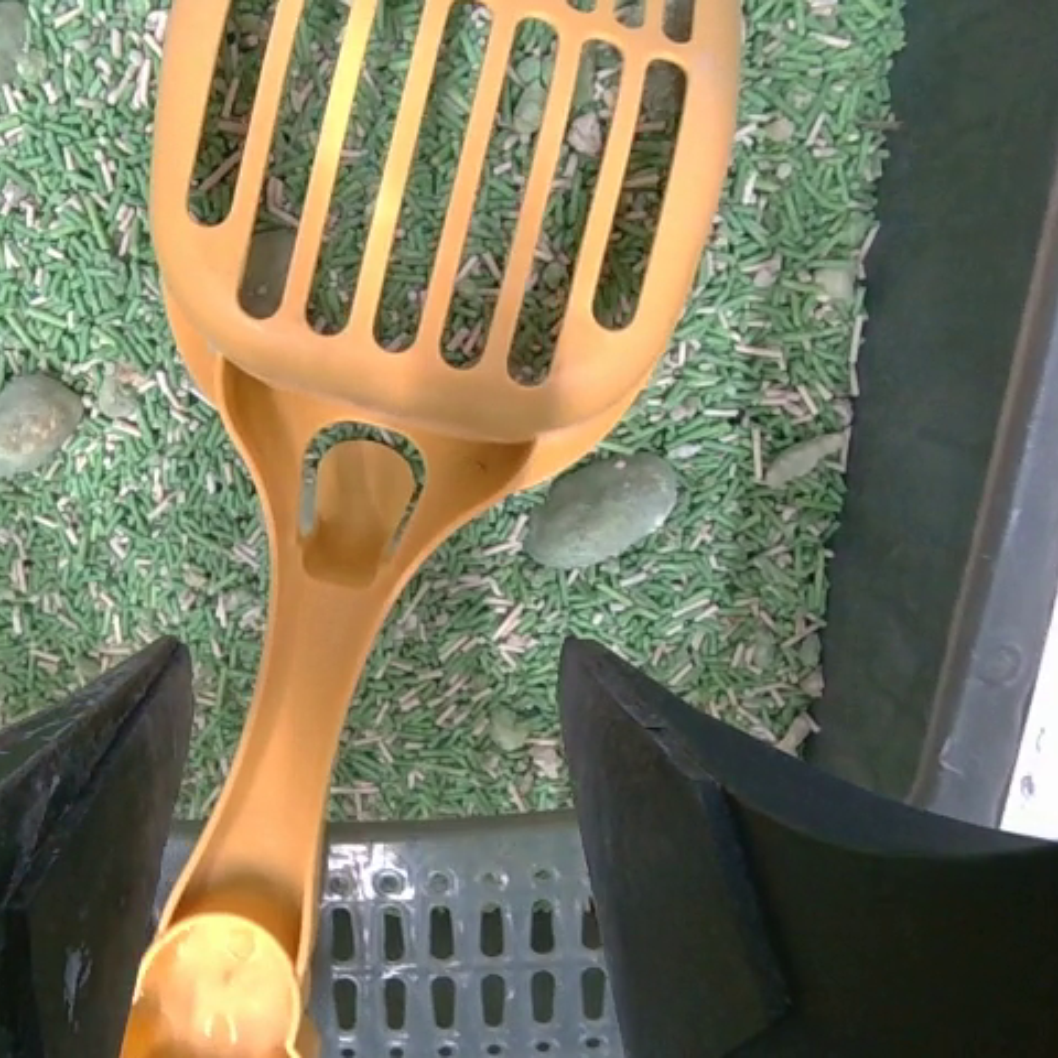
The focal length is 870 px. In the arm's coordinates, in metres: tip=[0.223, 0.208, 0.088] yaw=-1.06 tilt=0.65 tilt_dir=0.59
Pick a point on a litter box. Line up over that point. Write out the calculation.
Litter box: pixel (981, 408)
Going straight down, the gripper lands at: (384, 628)
Error right in the picture ≈ 0.097 m
Error up in the picture ≈ 0.043 m
Picture right, in the arm's axes = (cos(yaw), sin(yaw)) = (cos(-1.06), sin(-1.06)) = (0.489, -0.872)
Picture up, in the arm's axes = (-sin(yaw), cos(yaw)) = (0.872, 0.489)
Move = error right × picture right + error up × picture up = 0.097 × (0.489, -0.872) + 0.043 × (0.872, 0.489) = (0.085, -0.064) m
Goal = tip + move = (0.223, 0.208) + (0.085, -0.064) = (0.308, 0.144) m
Distance to move = √(0.085² + (-0.064)²) = 0.106 m
Already lined up (within 0.02 m)? 0.106 ≥ 0.02, so no
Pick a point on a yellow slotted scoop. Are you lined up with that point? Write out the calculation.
Yellow slotted scoop: pixel (221, 981)
Going straight down, the gripper lands at: (384, 628)
Error right in the picture ≈ -0.028 m
Error up in the picture ≈ -0.063 m
Picture right, in the arm's axes = (cos(yaw), sin(yaw)) = (cos(-1.06), sin(-1.06)) = (0.489, -0.872)
Picture up, in the arm's axes = (-sin(yaw), cos(yaw)) = (0.872, 0.489)
Move = error right × picture right + error up × picture up = -0.028 × (0.489, -0.872) + (-0.063) × (0.872, 0.489) = (-0.069, -0.006) m
Goal = tip + move = (0.223, 0.208) + (-0.069, -0.006) = (0.154, 0.202) m
Distance to move = √((-0.069)² + (-0.006)²) = 0.069 m
Lined up (within 0.02 m)? 0.069 ≥ 0.02, so no
